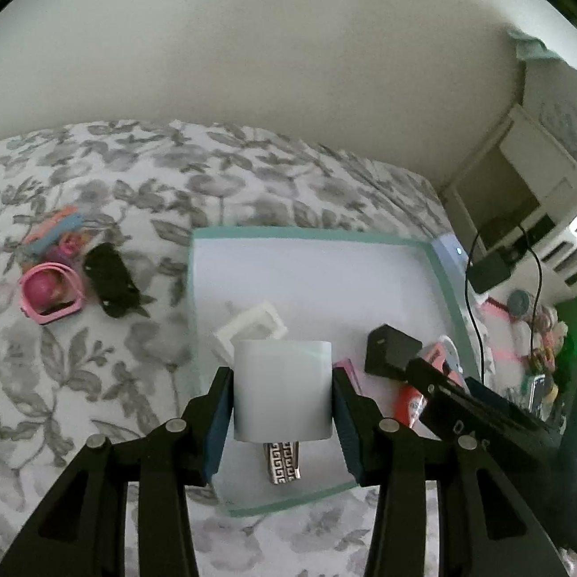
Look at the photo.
Operator: If I put my fingers on the right side of the white plug adapter, from the camera's view, are they between the white plug adapter and the pink watch?
Robot: No.
Operator: To help a person at the camera spot the pink watch, should I tell them it's right or left of the patterned metal strip?
Robot: Left.
Operator: If I poke the black toy car on its right side, will it slide toward the centre of the photo?
Robot: No.
Operator: If this photo were rotated a quarter turn clockwise, which part would the black toy car end up in, top or bottom?
Robot: Top.
Operator: Does reaching the white plug adapter with the camera take a longer move than reaching the black toy car?
Robot: No.
